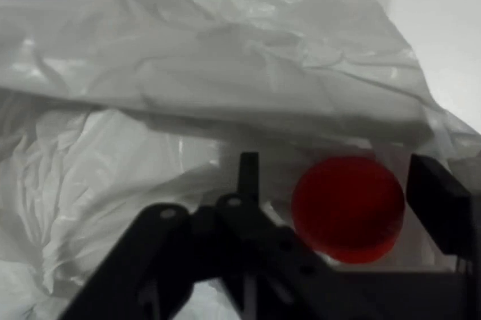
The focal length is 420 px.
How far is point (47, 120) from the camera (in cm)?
19.0
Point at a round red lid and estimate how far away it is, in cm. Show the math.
Location: (348, 210)
Opposite edges: (291, 209), (405, 209)
Size in pixels = 405 - 291 = 114 px
Actual size ≈ 4.5 cm
Distance = focal length · actual size / size in pixels = 420 · 4.5 / 114 = 16.6 cm
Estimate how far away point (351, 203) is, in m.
0.16
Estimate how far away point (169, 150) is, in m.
0.19
